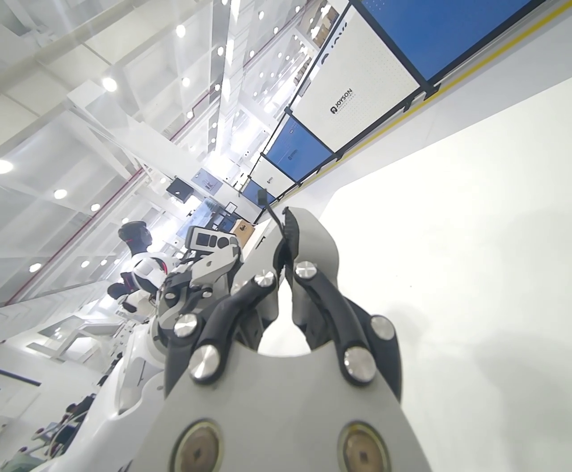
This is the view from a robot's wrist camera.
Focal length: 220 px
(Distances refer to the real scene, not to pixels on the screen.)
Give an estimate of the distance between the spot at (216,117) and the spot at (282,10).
Roughly 3.22 metres.

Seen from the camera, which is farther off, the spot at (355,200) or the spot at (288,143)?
The spot at (288,143).

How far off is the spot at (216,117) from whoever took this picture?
Roughly 6.10 metres.

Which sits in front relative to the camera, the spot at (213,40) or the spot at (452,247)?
The spot at (452,247).

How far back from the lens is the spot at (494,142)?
Roughly 0.29 metres.

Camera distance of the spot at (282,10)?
Roughly 5.31 metres.

